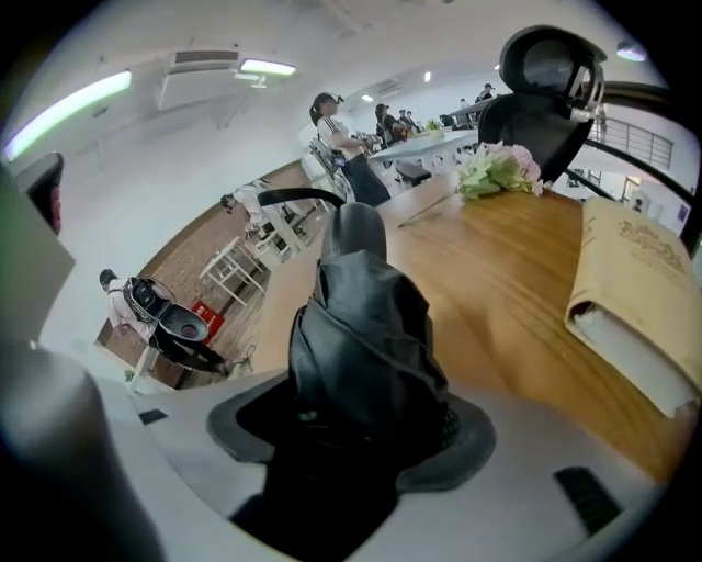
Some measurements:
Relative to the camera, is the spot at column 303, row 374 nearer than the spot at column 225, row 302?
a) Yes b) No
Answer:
a)
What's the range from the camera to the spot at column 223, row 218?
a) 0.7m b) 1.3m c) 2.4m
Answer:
c)
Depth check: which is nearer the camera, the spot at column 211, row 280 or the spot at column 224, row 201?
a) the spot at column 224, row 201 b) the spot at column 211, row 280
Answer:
a)
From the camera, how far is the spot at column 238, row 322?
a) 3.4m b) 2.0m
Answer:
b)
